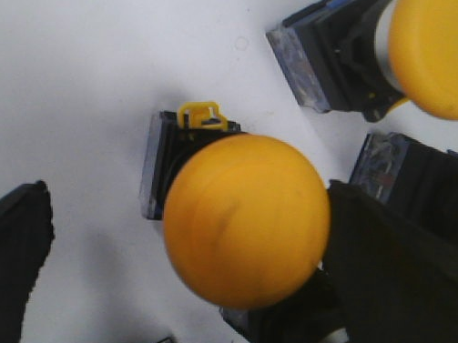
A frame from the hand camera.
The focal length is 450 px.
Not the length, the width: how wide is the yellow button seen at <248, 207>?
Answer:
3.7 centimetres
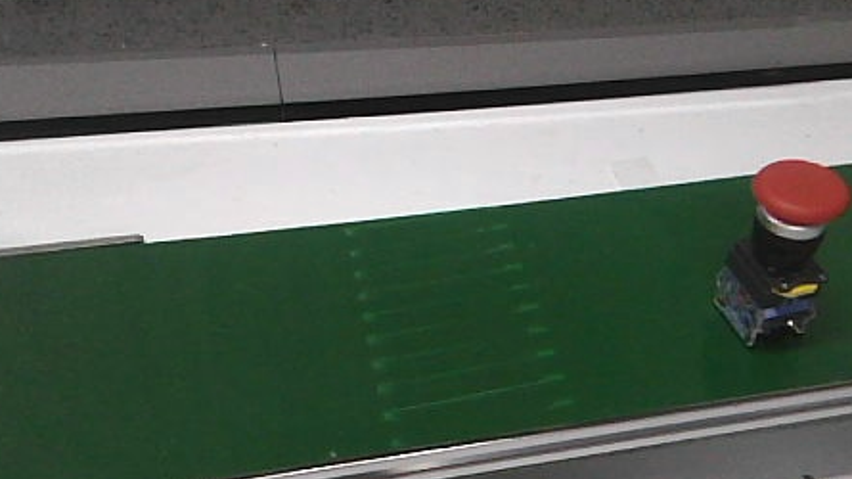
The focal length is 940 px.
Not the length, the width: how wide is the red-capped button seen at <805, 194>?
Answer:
3.7 centimetres
